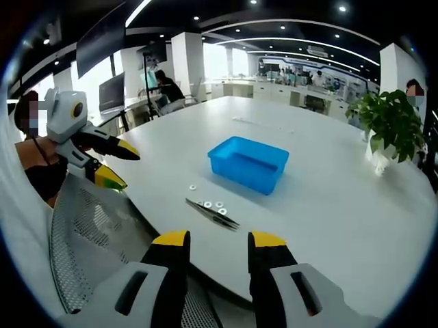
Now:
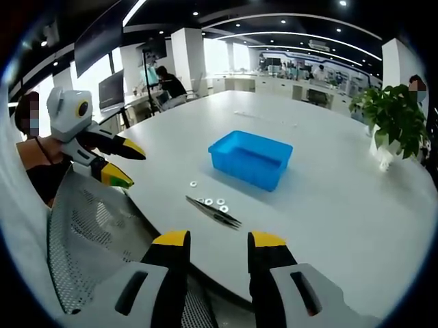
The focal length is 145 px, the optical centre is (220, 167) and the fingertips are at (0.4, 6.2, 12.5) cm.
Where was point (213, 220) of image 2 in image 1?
[212, 222]
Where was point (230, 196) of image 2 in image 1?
[228, 199]
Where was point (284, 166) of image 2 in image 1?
[280, 171]
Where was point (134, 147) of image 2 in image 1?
[128, 148]
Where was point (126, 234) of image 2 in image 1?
[126, 234]
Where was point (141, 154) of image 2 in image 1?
[135, 155]
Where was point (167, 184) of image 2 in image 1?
[166, 187]
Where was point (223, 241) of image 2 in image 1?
[222, 242]
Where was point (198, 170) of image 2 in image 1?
[197, 174]
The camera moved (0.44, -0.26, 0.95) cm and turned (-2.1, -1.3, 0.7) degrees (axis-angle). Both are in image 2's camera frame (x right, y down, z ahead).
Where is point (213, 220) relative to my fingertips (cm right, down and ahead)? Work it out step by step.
In image 1: (212, 222)
Lens distortion: small
Without the rotation = (212, 222) rotated by (2.1, 1.3, -0.7) degrees = (216, 216)
Shift in y = 216 - 220 = -4 px, too small to triangulate
Depth ≈ 23.8 cm
Right of the camera ≈ -1.2 cm
Down from the camera ≈ 9.3 cm
Offset = (right, down, depth) - fingertips = (-1.2, 9.3, 23.8) - (0.4, 6.2, 12.5) = (-1.6, 3.1, 11.3) cm
If I closed now, would that point be between the fingertips? no
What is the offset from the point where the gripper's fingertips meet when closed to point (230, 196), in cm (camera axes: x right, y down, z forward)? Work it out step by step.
In image 1: (228, 199)
Lens distortion: small
Without the rotation = (228, 199) rotated by (2.1, 1.3, -0.7) degrees = (232, 193)
Shift in y = 193 - 196 = -3 px, too small to triangulate
Depth ≈ 28.0 cm
Right of the camera = (x - centre x) * depth / focal length = (230 - 220) * 28.0 / 145 = 1.9 cm
Down from the camera = (y - centre y) * depth / focal length = (196 - 167) * 28.0 / 145 = 5.6 cm
Offset = (right, down, depth) - fingertips = (1.9, 5.6, 28.0) - (0.4, 6.2, 12.5) = (1.5, -0.6, 15.5) cm
If I closed now, would that point be between the fingertips? no
